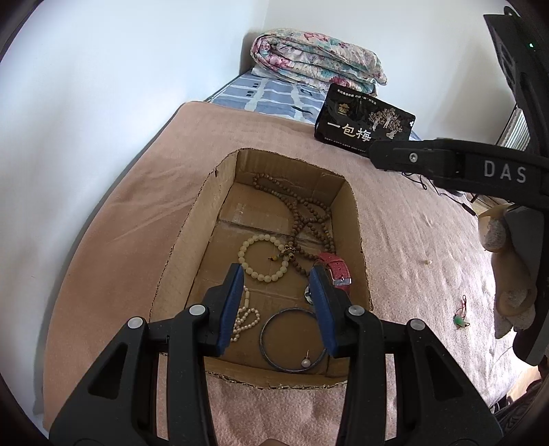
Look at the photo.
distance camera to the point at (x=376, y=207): 36.5 cm
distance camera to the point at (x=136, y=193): 26.9 cm
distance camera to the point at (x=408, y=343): 5.5 cm
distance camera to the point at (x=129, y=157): 31.4 cm
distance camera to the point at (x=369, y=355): 5.2 cm
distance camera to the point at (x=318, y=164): 41.4 cm
